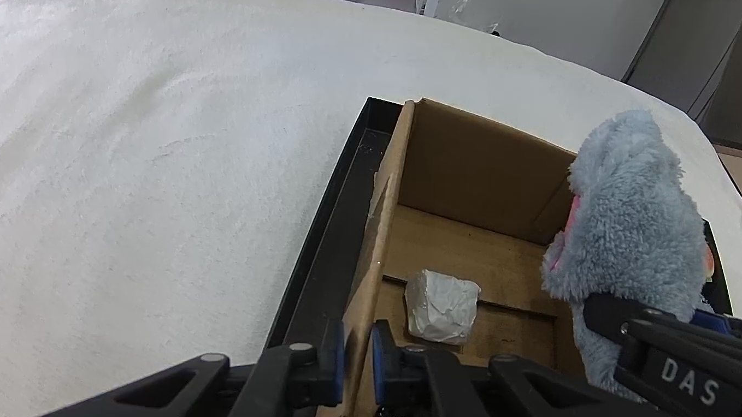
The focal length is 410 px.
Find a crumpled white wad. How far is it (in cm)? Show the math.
Location: (441, 305)
Endpoints: (405, 299), (475, 318)
Apparent size = √((475 − 405)² + (318 − 299)²) = 73 px
Actual size ≈ 4.4 cm
Depth = focal length × actual size / apparent size = 410 × 4.4 / 73 = 24.7 cm
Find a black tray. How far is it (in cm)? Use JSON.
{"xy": [321, 228], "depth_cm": 28.5}
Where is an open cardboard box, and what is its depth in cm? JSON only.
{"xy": [473, 174], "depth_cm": 27.3}
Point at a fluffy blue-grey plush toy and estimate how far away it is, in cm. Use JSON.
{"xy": [632, 223], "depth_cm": 13.0}
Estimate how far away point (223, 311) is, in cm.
25.1
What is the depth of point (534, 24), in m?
1.337
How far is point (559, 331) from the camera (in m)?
0.258
